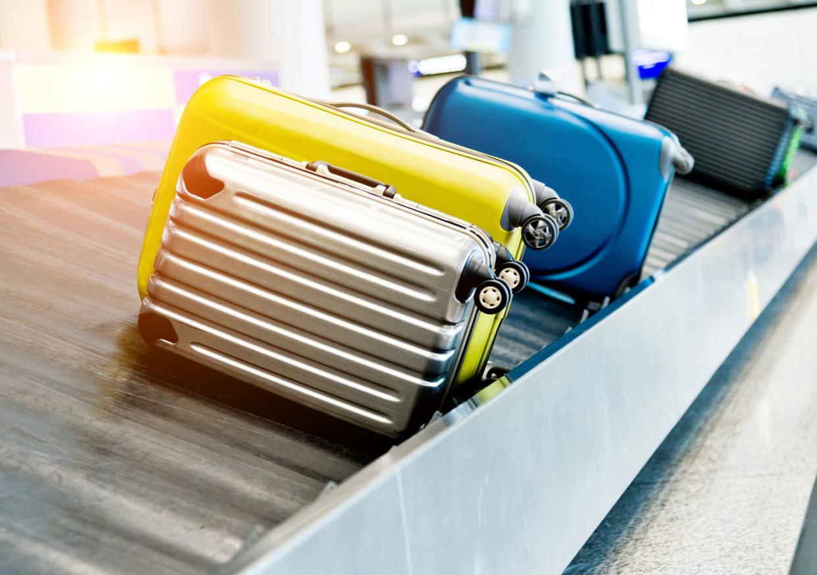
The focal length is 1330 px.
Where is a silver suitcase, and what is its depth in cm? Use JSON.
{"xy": [319, 286], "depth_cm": 191.4}
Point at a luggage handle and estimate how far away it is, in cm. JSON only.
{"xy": [370, 110], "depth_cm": 232.9}
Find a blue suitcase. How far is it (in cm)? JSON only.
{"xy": [570, 165], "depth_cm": 296.4}
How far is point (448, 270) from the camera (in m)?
1.882
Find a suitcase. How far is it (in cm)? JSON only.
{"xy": [363, 155], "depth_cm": 218.5}
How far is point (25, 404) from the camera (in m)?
1.900
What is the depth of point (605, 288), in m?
3.036
